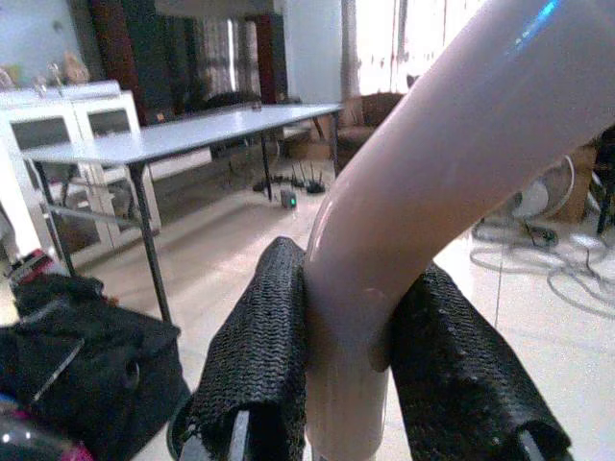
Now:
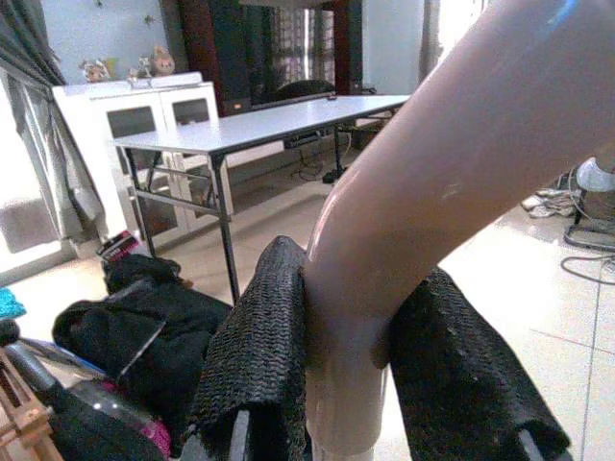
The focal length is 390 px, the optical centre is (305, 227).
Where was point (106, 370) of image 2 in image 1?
[14, 397]
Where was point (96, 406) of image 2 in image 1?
[5, 438]
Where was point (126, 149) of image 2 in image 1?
[36, 162]
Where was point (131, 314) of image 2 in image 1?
[45, 336]
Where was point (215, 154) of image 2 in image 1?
[136, 165]
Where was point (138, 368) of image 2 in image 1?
[54, 391]
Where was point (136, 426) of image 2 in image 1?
[54, 454]
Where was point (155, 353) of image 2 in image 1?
[73, 374]
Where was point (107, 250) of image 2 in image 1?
[16, 271]
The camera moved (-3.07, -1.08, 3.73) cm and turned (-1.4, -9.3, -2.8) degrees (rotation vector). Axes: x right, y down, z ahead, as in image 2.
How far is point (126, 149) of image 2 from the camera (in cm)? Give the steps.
Match in image 1: (36, 162)
Lens distortion: small
Without the rotation = (36, 162) rotated by (1.4, 9.3, 2.8) degrees = (123, 148)
Parallax in x = 123 - 126 = -3 px, too small to triangulate
Estimated depth ≈ 146.3 cm
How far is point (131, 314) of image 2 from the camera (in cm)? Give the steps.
Match in image 1: (45, 336)
Lens distortion: small
Without the rotation = (45, 336) rotated by (1.4, 9.3, 2.8) degrees = (125, 307)
Parallax in y = 307 - 314 = -7 px, too small to triangulate
Estimated depth ≈ 95.2 cm
